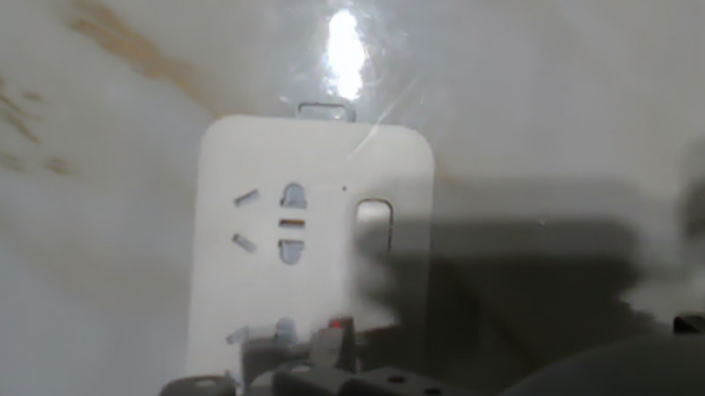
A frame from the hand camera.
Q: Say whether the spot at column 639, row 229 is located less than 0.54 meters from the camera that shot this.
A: yes
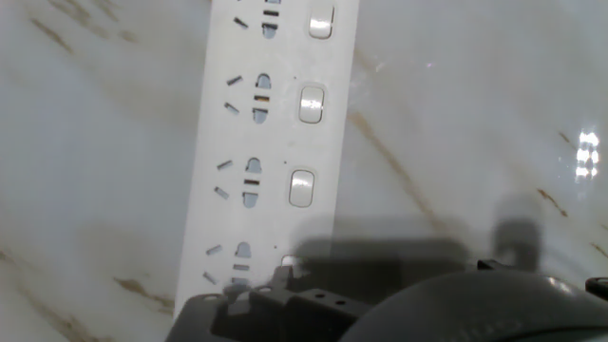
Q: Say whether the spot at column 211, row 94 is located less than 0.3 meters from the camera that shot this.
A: yes
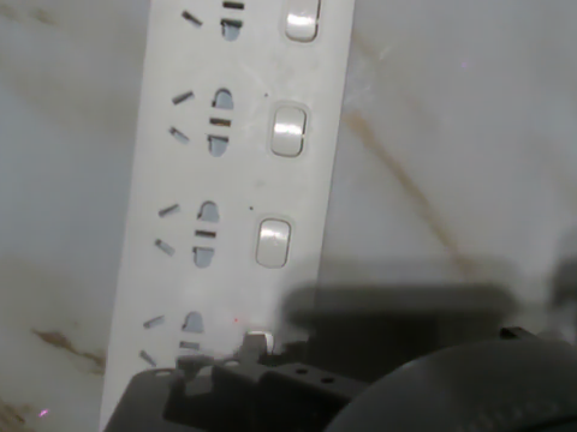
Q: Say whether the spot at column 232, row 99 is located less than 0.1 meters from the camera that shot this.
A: no
